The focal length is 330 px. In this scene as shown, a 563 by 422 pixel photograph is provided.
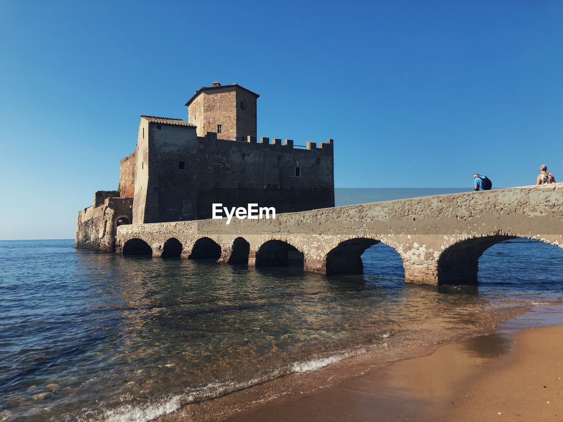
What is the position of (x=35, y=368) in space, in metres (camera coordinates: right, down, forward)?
(-4.09, 2.61, 5.53)

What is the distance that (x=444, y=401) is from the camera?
13.0ft

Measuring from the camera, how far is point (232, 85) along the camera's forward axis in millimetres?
35844

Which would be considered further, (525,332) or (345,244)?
(345,244)

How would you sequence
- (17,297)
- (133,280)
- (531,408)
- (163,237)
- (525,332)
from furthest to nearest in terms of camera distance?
(163,237) > (133,280) > (17,297) > (525,332) > (531,408)

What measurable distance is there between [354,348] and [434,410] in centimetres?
217

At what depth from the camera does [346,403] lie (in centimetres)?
402

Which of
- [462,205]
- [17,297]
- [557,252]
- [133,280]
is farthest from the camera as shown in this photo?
[557,252]

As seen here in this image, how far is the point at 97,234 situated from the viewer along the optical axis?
120ft

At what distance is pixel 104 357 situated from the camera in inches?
230

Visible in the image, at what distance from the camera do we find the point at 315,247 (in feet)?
49.1

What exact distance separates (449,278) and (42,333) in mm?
11482

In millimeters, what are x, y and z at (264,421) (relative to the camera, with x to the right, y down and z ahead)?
(-192, 2332, 3682)

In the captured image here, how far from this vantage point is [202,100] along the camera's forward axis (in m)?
36.6

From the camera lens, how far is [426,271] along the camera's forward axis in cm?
1090

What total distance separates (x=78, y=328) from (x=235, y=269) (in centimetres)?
1038

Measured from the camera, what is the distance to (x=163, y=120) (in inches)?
1252

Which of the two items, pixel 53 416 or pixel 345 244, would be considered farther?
pixel 345 244

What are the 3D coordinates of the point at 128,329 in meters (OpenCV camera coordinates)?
(-3.47, 2.68, 7.56)

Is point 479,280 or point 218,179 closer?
point 479,280

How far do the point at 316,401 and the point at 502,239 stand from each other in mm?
7979

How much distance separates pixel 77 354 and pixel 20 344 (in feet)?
5.83

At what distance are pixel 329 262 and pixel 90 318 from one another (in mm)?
9248
